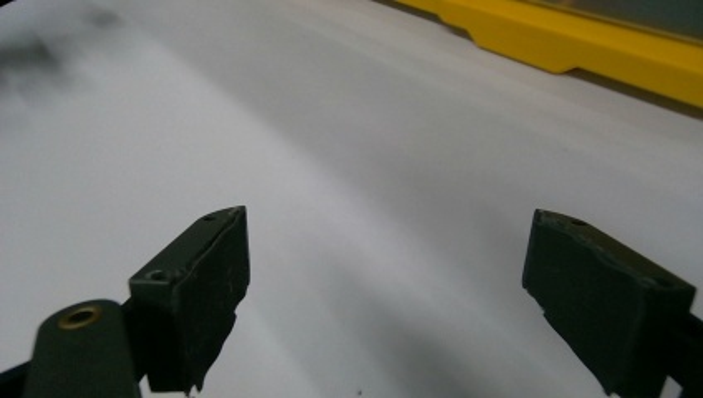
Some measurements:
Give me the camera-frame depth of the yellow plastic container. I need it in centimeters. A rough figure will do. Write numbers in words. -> seventeen centimetres
